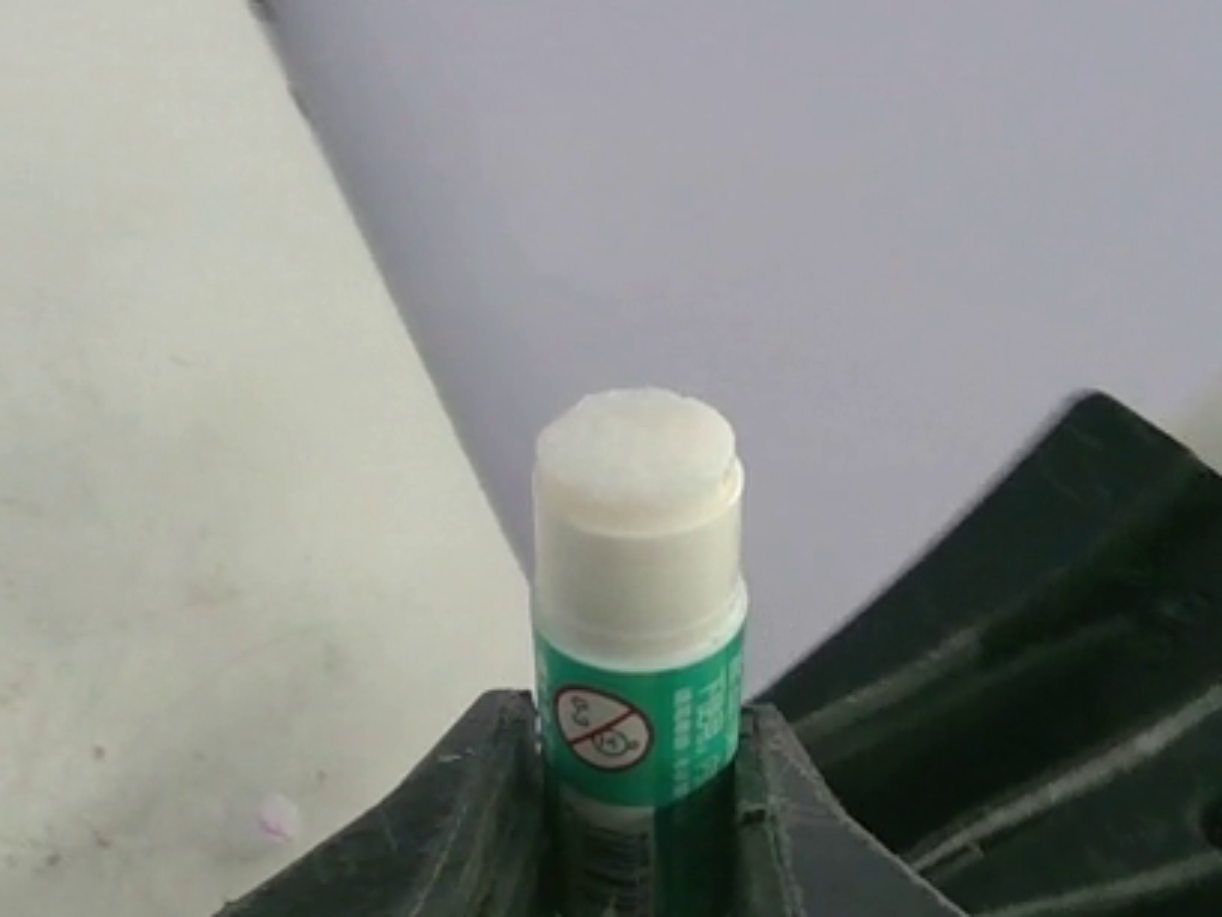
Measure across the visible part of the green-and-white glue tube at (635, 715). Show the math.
Real span ≈ 1.7 cm
Edge pixels: (542, 715), (736, 715)
Span in the image = 736 - 542 = 194 px
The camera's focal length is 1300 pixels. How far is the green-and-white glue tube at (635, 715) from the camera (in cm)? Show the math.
Distance = focal length · real span / span in the image = 1300 · 1.7 / 194 = 11.4 cm
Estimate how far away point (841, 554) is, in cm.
73.8
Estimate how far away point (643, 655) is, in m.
0.11
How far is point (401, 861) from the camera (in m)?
0.09
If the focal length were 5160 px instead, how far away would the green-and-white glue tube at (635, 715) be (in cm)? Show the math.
Distance = focal length · real span / span in the image = 5160 · 1.7 / 194 = 45.2 cm
